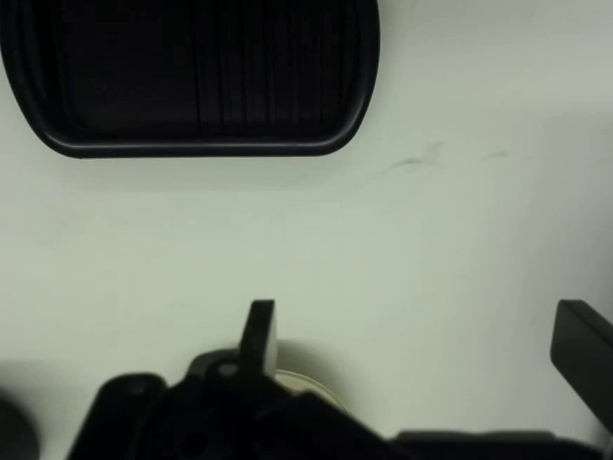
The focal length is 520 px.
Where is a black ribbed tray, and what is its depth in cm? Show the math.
Pixel: (151, 78)
Edge pixels: (9, 78), (374, 78)
Size in pixels = 374 - 9 = 365 px
Actual size ~ 25.5 cm
Distance = focal length * actual size / size in pixels = 520 * 25.5 / 365 = 36.3 cm
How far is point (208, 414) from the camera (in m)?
0.112
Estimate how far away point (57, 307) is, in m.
0.439
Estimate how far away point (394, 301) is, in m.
0.444
